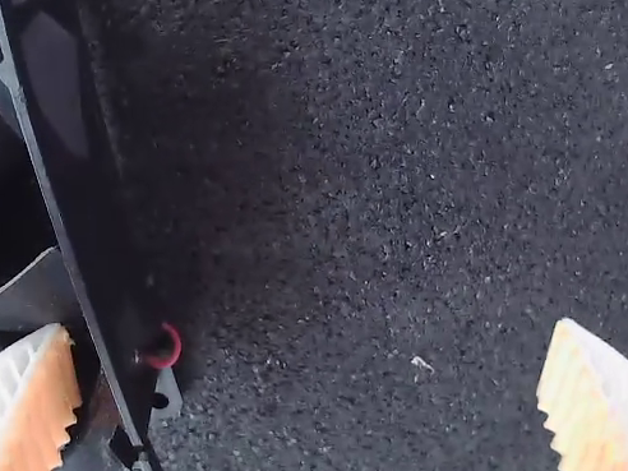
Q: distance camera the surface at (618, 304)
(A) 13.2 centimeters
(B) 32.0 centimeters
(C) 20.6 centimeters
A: A
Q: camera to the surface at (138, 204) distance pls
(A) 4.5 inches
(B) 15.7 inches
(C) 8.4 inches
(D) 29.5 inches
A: A
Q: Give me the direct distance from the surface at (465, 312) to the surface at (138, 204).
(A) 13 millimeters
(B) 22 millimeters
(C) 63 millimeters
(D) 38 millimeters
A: C
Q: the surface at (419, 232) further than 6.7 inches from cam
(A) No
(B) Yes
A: A
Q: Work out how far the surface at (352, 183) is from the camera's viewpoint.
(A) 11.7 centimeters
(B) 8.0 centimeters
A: A
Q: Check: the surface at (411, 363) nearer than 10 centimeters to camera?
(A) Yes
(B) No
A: B
